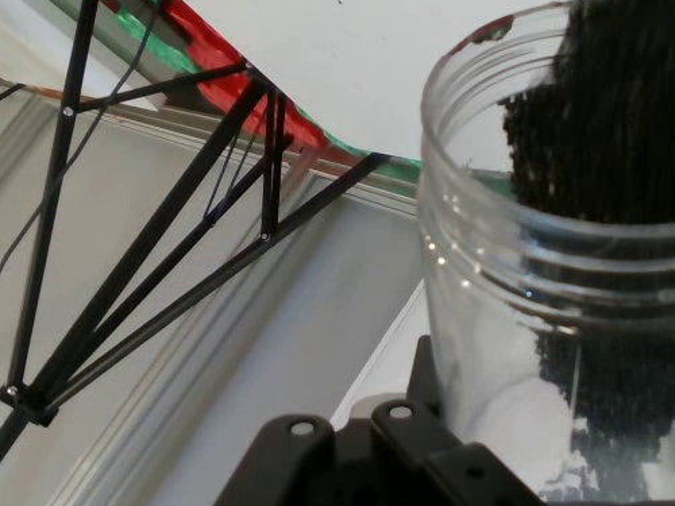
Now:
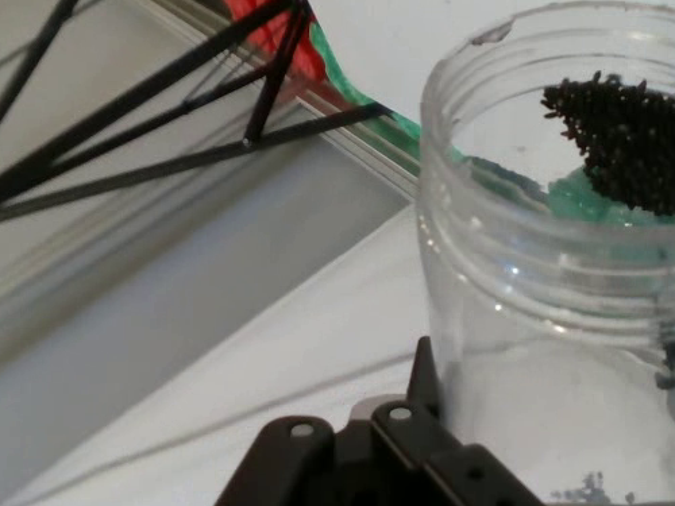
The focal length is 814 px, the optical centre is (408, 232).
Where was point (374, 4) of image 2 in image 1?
[325, 63]
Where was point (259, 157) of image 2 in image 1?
[300, 235]
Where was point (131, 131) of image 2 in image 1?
[166, 261]
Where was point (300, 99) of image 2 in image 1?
[313, 170]
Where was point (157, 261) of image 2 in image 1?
[237, 372]
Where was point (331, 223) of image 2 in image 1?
[382, 277]
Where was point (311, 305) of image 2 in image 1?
[389, 366]
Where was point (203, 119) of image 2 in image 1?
[235, 221]
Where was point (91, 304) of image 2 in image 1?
[190, 436]
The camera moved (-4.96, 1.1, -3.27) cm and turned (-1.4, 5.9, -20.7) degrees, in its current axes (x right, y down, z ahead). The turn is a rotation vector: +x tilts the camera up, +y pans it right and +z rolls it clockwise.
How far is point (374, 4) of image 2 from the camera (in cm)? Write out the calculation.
In image 1: (325, 63)
Lens distortion: small
Corrected for the turn = (325, 63) rotated by (1.4, -5.9, 20.7) degrees = (311, 6)
Disparity in x = 311 - 374 = -63 px
Pixels from centre = 311 - 408 = -97 px
Depth = (focal length · move right - pixels from centre · move ahead) / disparity = (814 · (-4.96) - (-97) · (-3.27)) / (-63) = (-4037.44 - 317.19) / (-63) = -4354.63 / (-63) = 69.1 cm
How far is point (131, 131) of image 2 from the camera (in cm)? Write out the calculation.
In image 1: (166, 261)
Lens distortion: small
Corrected for the turn = (166, 261) rotated by (1.4, -5.9, 20.7) degrees = (82, 136)
Disparity in x = 82 - 131 = -49 px
Pixels from centre = 82 - 408 = -326 px
Depth = (focal length · move right - pixels from centre · move ahead) / disparity = (814 · (-4.96) - (-326) · (-3.27)) / (-49) = (-4037.44 - 1066.02) / (-49) = -5103.46 / (-49) = 104.2 cm
